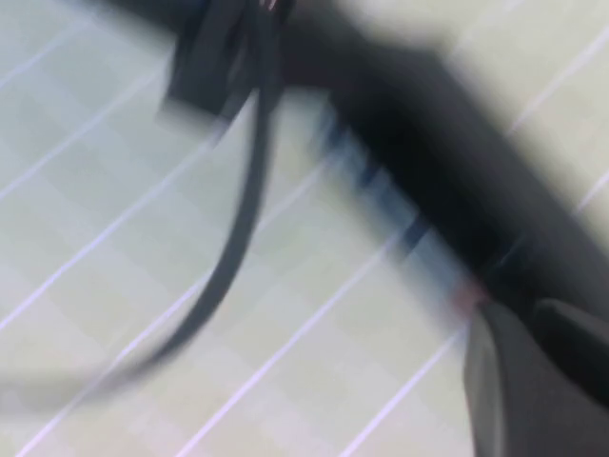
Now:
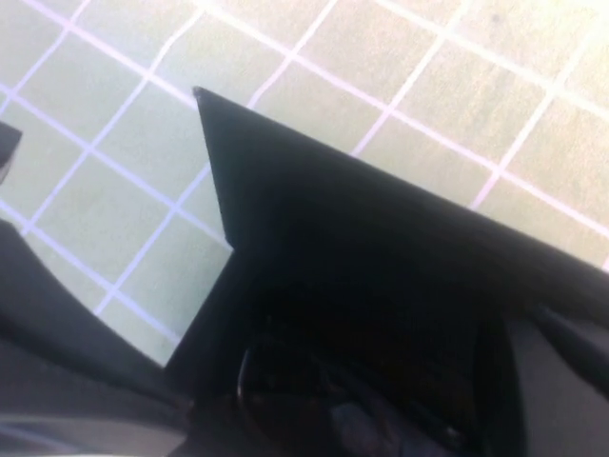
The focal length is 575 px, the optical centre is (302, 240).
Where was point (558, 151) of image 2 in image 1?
out of view
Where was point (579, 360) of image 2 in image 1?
on the gripper
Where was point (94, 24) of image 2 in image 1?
out of view
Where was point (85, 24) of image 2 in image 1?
out of view
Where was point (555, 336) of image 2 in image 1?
on the gripper
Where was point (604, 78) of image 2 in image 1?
out of view
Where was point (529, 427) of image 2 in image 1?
on the gripper
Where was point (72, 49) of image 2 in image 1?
out of view
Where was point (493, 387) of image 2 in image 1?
on the gripper
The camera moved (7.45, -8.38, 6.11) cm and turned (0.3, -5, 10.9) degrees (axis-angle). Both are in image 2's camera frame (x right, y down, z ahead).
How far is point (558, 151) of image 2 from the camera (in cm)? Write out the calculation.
In image 1: out of view, so can't triangulate
Depth by eye ≈ 20.9 cm
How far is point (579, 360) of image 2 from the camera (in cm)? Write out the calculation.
In image 1: it moves with the camera, so can't triangulate
Depth by eye ≈ 9.3 cm
